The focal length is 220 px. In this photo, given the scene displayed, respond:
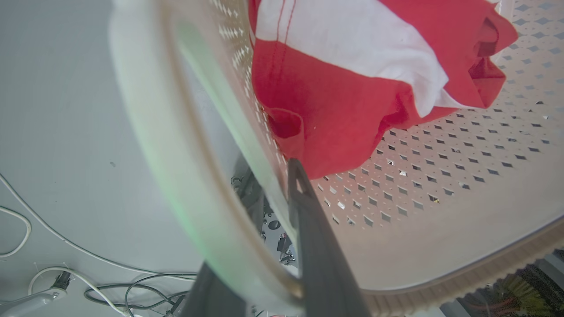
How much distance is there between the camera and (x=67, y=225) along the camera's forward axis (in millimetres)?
513

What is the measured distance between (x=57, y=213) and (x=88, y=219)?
0.234 ft

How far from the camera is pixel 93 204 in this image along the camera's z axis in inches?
19.85

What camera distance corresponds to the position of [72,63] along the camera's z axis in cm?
39.4

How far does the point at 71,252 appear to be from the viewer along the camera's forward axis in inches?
19.82

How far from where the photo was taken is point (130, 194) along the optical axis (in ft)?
1.672

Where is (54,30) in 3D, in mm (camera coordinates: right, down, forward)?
(-418, -225, 367)

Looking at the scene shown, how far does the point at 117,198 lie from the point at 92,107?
0.721ft

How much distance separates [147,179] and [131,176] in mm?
36

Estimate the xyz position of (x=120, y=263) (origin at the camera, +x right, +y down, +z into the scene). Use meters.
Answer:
(-0.447, 0.312, 0.580)

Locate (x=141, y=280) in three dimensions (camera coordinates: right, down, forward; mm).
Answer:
(-375, 347, 562)

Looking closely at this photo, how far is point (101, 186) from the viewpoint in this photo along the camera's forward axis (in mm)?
495

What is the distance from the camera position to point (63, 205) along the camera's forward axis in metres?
0.493

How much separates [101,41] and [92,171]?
287mm

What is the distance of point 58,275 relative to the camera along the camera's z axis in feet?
1.655

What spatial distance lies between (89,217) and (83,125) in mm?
236

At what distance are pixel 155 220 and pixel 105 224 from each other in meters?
0.134

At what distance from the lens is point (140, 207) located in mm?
515
